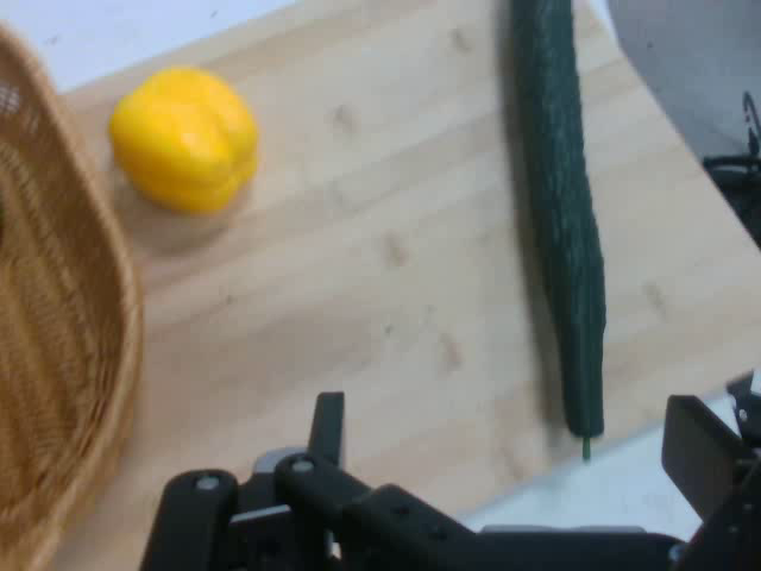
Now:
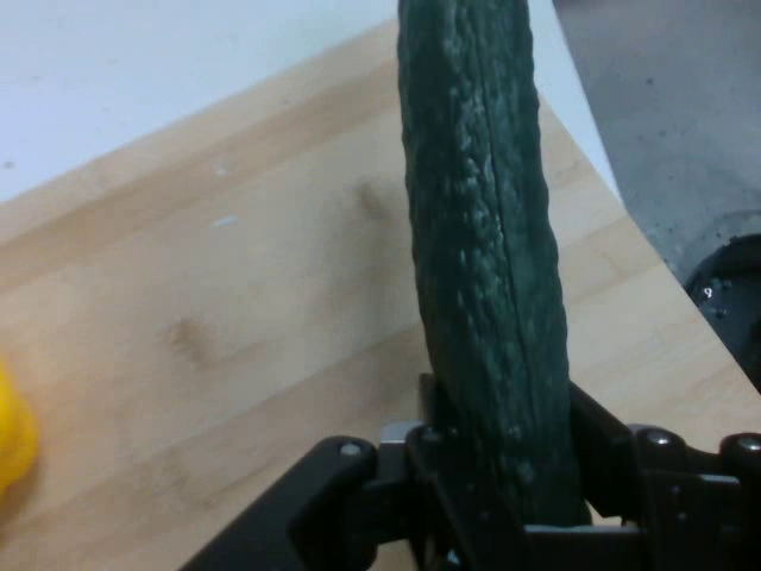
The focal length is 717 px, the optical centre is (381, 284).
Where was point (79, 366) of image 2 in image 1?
[274, 130]
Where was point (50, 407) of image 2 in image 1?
[257, 152]
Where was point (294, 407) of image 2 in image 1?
[410, 158]
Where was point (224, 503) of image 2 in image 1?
[367, 209]
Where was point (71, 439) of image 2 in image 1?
[272, 170]
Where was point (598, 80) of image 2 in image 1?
hidden
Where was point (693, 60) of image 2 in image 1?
[687, 29]
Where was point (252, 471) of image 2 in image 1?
[385, 192]
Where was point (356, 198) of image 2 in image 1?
[451, 37]
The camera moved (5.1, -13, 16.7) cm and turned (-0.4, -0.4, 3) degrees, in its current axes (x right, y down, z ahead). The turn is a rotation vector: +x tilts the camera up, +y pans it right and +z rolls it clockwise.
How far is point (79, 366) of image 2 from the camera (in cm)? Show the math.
In image 1: (274, 130)
Lens distortion: small
Without the rotation = (274, 130) rotated by (0.4, 0.4, -3) degrees = (271, 131)
Shift in y = 131 - 366 = -235 px
Pixels from centre = 131 - 284 = -153 px
Depth = (focal length · move down - pixels from centre · move ahead) / shift = (717 · (-13) - (-153) · 16.7) / (-235) = (-9321 - (-2555.1)) / (-235) = -6765.9 / (-235) = 28.8 cm
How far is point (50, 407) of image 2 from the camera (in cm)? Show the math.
In image 1: (257, 152)
Lens distortion: small
Without the rotation = (257, 152) rotated by (0.4, 0.4, -3) degrees = (255, 154)
Shift in y = 154 - 407 = -253 px
Pixels from centre = 154 - 284 = -130 px
Depth = (focal length · move down - pixels from centre · move ahead) / shift = (717 · (-13) - (-130) · 16.7) / (-253) = (-9321 - (-2171)) / (-253) = -7150 / (-253) = 28.3 cm
